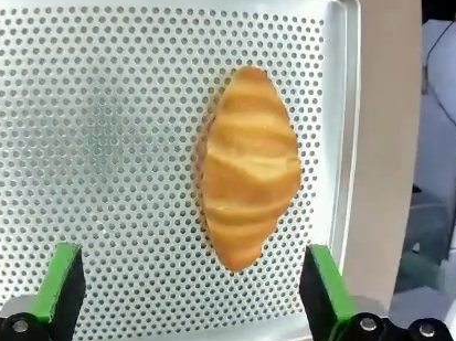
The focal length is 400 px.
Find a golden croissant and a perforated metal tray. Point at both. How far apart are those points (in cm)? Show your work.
Golden croissant: at (250, 183), depth: about 24.7 cm
Perforated metal tray: at (27, 109), depth: about 25.6 cm
Difference across the image: about 15.6 cm
Depth difference = 25.6 - 24.7 = 0.9 cm
Straight-line distance = sqrt(difference across the image^2 + depth difference^2) = sqrt(15.6^2 + 0.9^2) = 15.6 cm
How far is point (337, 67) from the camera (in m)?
0.303
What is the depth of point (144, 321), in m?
0.299
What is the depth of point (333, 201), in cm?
32.0
